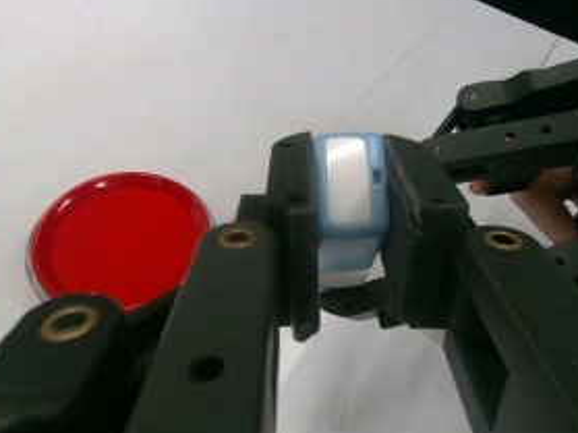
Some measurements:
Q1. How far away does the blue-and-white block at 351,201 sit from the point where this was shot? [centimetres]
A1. 10.2 centimetres, roughly.

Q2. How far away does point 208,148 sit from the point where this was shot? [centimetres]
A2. 26.1 centimetres, roughly.

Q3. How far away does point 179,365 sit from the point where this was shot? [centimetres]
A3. 5.4 centimetres, roughly.

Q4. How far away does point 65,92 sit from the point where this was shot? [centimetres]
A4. 27.2 centimetres, roughly.

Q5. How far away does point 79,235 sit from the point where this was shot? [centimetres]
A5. 20.4 centimetres, roughly.

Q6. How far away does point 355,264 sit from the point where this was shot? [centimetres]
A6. 11.4 centimetres, roughly.

